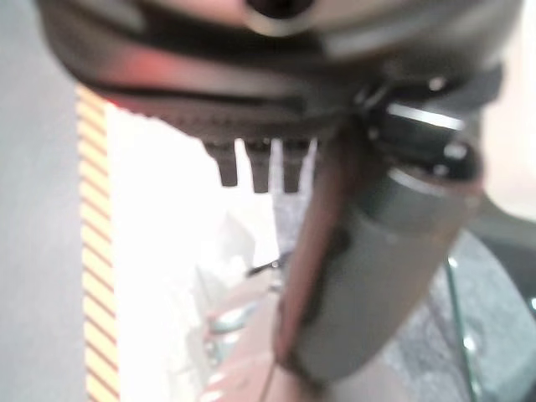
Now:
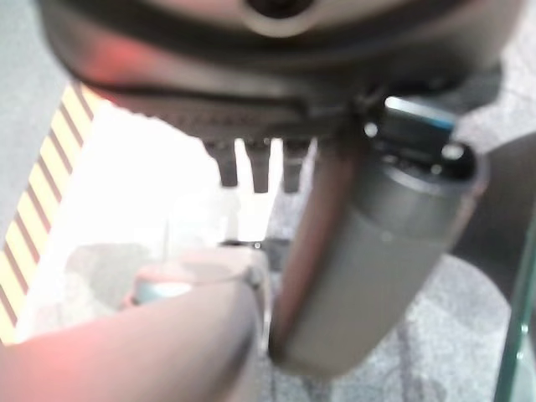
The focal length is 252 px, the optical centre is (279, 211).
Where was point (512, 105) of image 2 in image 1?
hidden
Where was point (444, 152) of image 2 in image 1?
on the gripper
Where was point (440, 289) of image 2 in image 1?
hidden
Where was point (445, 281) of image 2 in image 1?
hidden
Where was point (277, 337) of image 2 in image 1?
on the gripper
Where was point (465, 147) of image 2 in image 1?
on the gripper
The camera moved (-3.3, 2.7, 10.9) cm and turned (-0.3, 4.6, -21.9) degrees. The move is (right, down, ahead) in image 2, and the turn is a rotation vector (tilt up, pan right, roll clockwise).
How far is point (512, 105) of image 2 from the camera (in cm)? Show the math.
Match in image 1: hidden, so can't triangulate
Depth: about 62.2 cm
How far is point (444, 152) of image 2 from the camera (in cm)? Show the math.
Match in image 1: it moves with the camera, so can't triangulate
Depth: about 5.2 cm
